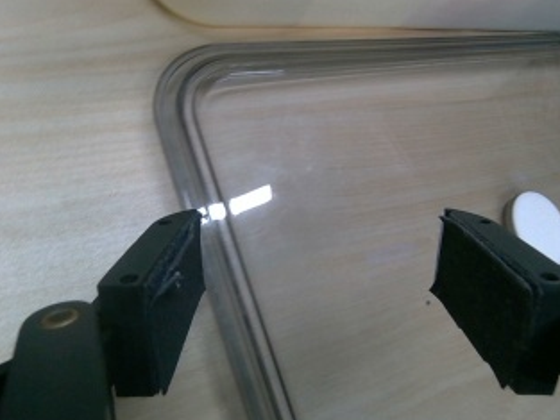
What is the depth value of the wooden table at x=45, y=131, in centimeters? Round it. 11
Not the pixel distance, the real one: how far is the wooden table at x=45, y=131 from the point at x=199, y=147, in centimeters? Round it. 4
Please report the distance between the lens and the point at x=81, y=72. In centimeters, please. Round it. 12
Report the depth value at the white round knob at x=541, y=227. In centimeters, please. Round it. 17
Estimate how far from the lens the point at x=296, y=403 is. In centimeters, please. Round it. 11
What distance is the point at x=199, y=147 from the camera at, in centimeters? Round it. 13
